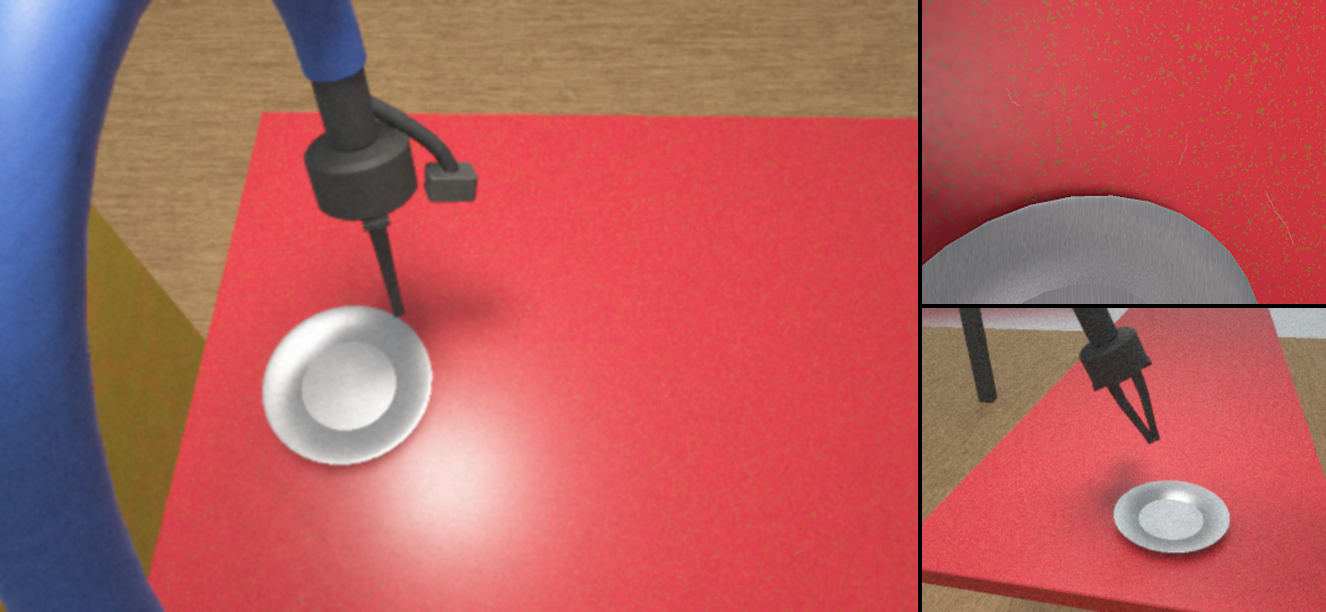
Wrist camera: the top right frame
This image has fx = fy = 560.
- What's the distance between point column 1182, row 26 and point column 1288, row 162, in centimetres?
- 8 centimetres or so.
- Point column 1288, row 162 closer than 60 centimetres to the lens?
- yep
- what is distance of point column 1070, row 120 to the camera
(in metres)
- Looks like 0.21 metres.
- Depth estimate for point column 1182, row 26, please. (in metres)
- Somewhere near 0.22 metres.
